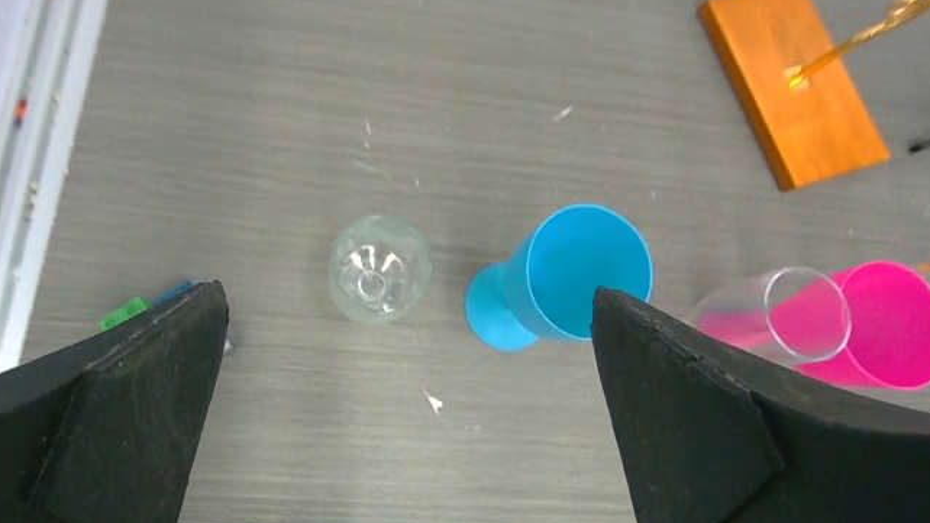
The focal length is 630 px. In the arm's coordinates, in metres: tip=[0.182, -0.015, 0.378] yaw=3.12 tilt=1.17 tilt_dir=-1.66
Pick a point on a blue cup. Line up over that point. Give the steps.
Blue cup: pixel (583, 255)
Where the gripper would land: (343, 373)
Error right in the picture ≈ 0.161 m
Error up in the picture ≈ 0.076 m
Picture right, in the arm's axes = (cos(yaw), sin(yaw)) = (cos(3.12), sin(3.12)) = (-1.000, 0.022)
Picture up, in the arm's axes = (-sin(yaw), cos(yaw)) = (-0.022, -1.000)
Move = error right * picture right + error up * picture up = 0.161 * (-1.000, 0.022) + 0.076 * (-0.022, -1.000) = (-0.163, -0.072) m
Goal = tip + move = (0.182, -0.015) + (-0.163, -0.072) = (0.019, -0.087) m
Length of the move = sqrt((-0.163)^2 + (-0.072)^2) = 0.178 m
Lined up before moving (within 0.02 m)? 0.178 >= 0.02, so no
